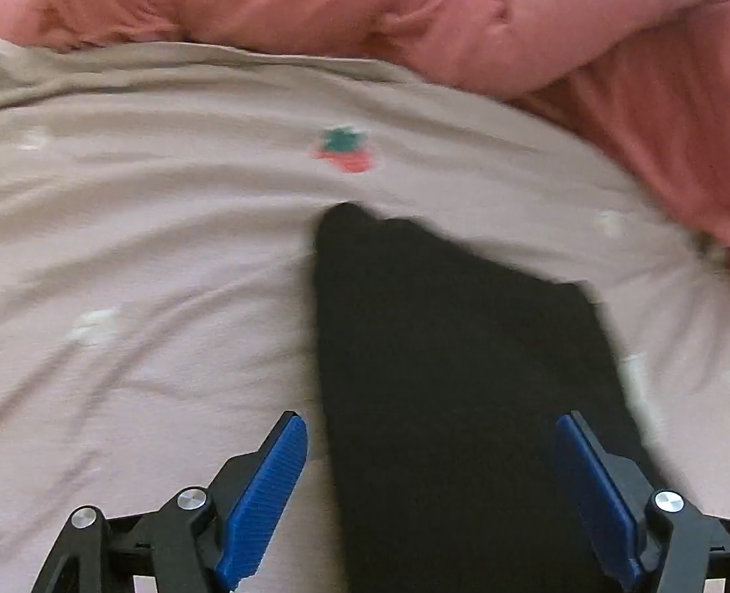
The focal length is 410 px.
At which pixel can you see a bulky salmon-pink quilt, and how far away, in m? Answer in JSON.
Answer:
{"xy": [628, 29], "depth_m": 0.300}

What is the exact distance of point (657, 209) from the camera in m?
0.427

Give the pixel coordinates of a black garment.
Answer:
[456, 391]

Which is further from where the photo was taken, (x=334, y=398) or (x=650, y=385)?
(x=650, y=385)

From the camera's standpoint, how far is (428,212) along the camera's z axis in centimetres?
30.8

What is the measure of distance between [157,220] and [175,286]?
2.15 inches

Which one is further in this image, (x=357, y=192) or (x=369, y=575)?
(x=357, y=192)

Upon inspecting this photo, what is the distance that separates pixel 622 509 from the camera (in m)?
0.062

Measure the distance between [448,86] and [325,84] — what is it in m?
0.130

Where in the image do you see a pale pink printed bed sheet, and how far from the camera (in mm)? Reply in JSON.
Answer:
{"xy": [99, 226], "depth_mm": 235}

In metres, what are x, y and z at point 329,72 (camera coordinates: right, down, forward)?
(-0.044, -0.230, 0.375)

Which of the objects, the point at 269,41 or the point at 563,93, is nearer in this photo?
the point at 269,41

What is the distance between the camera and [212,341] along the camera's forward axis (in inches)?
8.55

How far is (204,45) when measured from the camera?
1.095ft

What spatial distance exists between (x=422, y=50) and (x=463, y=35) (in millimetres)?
46

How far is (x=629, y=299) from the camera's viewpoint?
31.8 cm

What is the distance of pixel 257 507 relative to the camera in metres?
0.080

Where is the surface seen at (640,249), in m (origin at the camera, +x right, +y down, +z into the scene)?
(0.298, -0.057, 0.370)

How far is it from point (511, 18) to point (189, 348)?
411 millimetres

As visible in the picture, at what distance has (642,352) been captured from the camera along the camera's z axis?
0.285m
